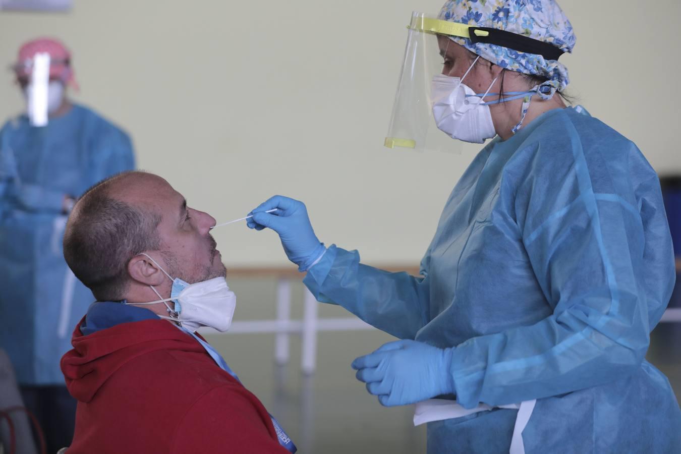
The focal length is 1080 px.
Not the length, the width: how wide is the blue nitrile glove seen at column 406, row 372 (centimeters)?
Roughly 8.3 centimeters
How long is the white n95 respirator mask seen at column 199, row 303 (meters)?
Roughly 0.151 meters
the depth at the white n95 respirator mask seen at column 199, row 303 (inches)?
Roughly 59.4 inches
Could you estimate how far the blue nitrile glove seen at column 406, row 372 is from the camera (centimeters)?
Roughly 138.4 centimeters
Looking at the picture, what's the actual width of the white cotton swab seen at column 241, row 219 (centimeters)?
Roughly 0.3 centimeters
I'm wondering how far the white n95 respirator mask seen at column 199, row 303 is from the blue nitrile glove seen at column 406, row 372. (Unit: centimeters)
Roughly 32.0 centimeters
